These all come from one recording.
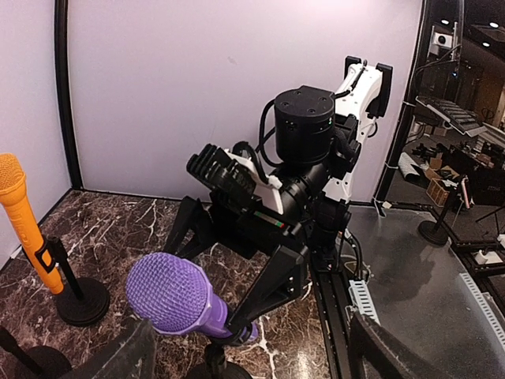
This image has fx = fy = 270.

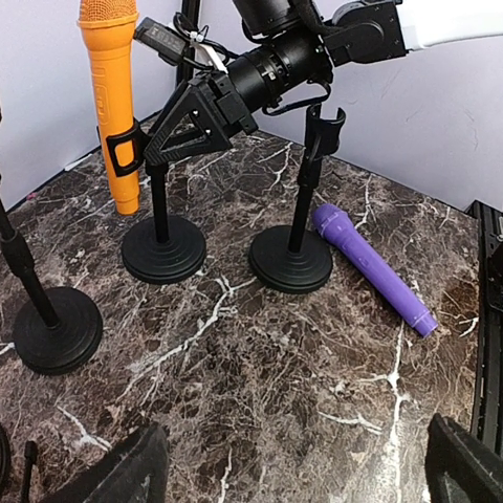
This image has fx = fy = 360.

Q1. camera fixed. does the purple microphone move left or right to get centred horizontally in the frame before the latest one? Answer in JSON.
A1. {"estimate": "right"}

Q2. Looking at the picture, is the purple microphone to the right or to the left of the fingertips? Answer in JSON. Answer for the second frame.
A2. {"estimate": "right"}

